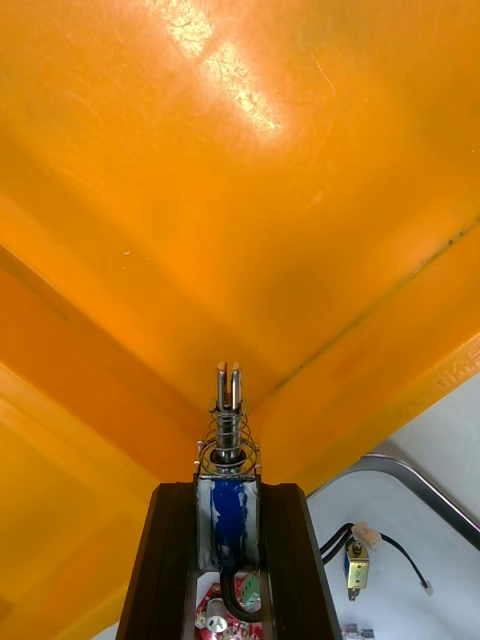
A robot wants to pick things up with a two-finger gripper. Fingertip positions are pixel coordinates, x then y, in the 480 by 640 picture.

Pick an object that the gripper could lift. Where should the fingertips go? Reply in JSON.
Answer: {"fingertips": [[327, 571], [378, 571]]}

